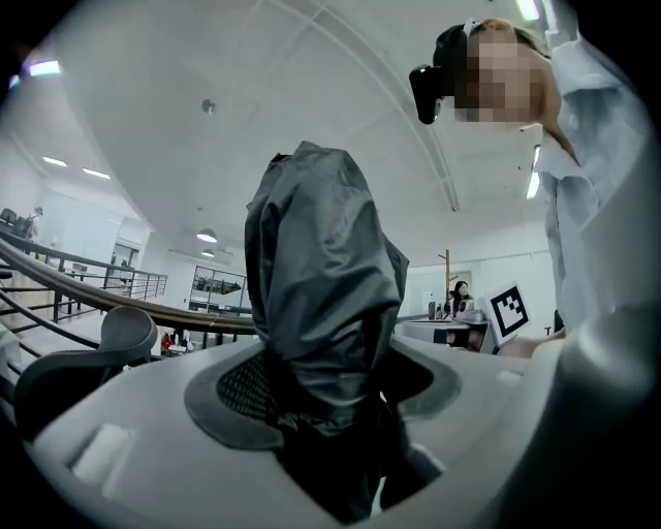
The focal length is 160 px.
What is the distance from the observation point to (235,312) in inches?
250.15

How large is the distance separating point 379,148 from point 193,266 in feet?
25.40

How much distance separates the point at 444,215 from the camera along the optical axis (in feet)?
10.96

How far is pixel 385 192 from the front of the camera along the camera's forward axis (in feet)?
10.95

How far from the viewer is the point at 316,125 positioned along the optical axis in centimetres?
199.3

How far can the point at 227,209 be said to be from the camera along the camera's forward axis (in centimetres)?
417.8

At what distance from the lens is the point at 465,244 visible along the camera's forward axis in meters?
2.93

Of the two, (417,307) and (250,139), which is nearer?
(250,139)

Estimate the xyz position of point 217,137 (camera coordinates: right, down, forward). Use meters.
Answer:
(-2.007, -2.257, 2.029)

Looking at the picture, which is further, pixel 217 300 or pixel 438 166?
pixel 217 300

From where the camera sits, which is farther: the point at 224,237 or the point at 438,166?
the point at 224,237

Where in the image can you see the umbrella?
(320, 289)

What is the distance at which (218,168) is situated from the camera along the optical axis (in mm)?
2749

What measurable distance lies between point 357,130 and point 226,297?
7.47m

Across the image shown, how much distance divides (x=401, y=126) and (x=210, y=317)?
3.07m

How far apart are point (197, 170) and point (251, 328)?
160.80 inches

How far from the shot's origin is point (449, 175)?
2.22m

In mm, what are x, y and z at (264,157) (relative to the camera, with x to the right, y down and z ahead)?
(-1235, -2056, 2623)
